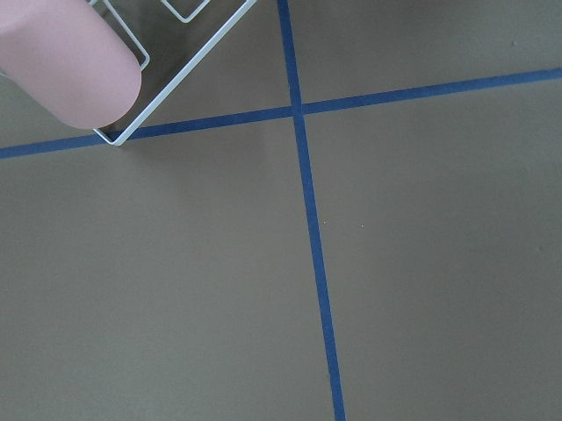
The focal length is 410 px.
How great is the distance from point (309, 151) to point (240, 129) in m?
0.069

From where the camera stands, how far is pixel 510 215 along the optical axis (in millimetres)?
383

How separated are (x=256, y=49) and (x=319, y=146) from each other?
0.109 metres

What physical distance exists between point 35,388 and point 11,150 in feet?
0.764

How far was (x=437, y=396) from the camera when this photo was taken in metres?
0.390

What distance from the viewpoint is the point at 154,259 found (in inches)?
15.44

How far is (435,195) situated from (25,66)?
1.118 ft

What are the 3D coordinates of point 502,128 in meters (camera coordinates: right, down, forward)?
(0.207, -0.079, 0.381)

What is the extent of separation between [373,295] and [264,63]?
24.2cm

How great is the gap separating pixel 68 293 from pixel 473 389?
0.401 m

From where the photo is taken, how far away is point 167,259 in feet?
1.286

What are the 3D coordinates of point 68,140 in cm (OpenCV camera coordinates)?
(-20.4, -6.9, 39.1)

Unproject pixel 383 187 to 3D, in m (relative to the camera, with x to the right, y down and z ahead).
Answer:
(0.096, -0.024, 0.385)

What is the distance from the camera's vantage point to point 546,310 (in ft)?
1.264

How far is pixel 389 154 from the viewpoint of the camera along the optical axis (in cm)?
38.4

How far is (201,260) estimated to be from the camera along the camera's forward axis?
0.391 metres

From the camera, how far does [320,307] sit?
39.0 centimetres

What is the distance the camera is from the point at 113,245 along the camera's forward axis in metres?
0.392
